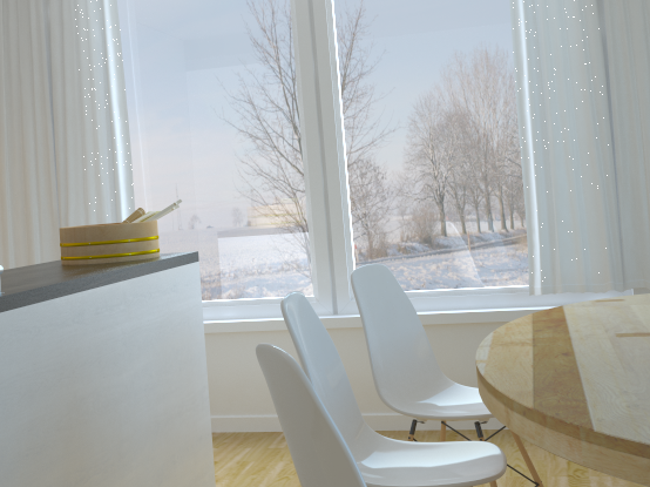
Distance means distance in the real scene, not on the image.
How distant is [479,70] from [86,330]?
2.64m

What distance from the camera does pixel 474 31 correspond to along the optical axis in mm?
4973

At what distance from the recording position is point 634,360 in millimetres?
2400

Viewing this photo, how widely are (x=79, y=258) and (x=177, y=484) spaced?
0.88 m

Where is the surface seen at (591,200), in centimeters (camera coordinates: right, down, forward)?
(117, -20, 472)

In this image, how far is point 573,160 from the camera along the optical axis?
473 centimetres

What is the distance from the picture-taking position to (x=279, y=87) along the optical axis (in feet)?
17.0

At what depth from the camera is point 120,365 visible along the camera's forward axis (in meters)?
3.29

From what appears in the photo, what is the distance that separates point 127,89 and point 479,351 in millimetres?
3198

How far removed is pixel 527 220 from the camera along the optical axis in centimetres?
486

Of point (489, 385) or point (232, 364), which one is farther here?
point (232, 364)

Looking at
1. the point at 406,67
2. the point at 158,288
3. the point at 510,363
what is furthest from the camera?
the point at 406,67

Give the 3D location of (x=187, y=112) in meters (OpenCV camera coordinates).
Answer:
(-0.71, -0.67, 5.27)

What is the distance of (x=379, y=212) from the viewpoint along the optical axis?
5.12m

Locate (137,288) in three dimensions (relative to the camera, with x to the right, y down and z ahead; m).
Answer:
(-0.63, 0.15, 3.47)

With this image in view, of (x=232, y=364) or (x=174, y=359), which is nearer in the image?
(x=174, y=359)

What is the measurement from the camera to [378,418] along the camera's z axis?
5.08 m

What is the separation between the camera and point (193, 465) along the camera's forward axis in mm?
3924

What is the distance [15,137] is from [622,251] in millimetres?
3023

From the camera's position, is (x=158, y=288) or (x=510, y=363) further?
(x=158, y=288)

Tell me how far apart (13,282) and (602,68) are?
9.36 ft

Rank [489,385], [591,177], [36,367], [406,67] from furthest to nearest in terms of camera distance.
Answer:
1. [406,67]
2. [591,177]
3. [36,367]
4. [489,385]

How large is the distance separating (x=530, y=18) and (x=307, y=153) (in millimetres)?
1229
